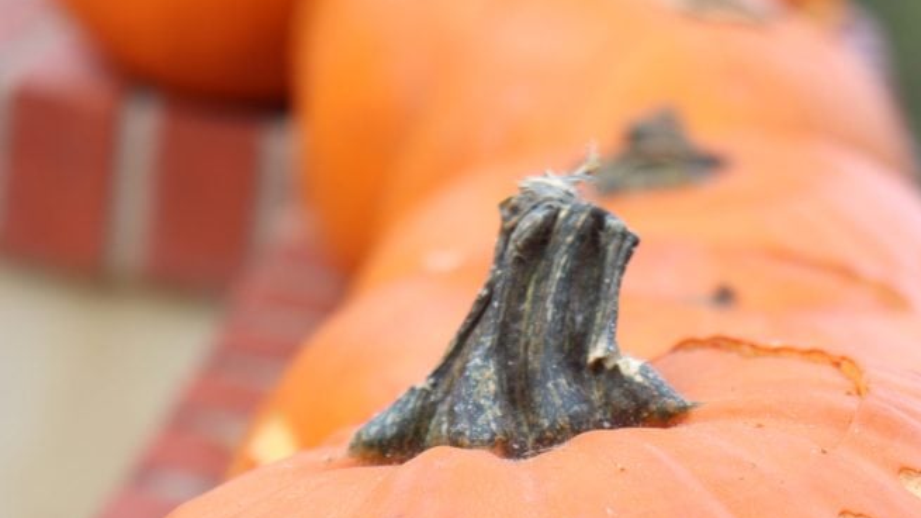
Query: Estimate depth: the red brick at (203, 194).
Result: 162.7 cm.
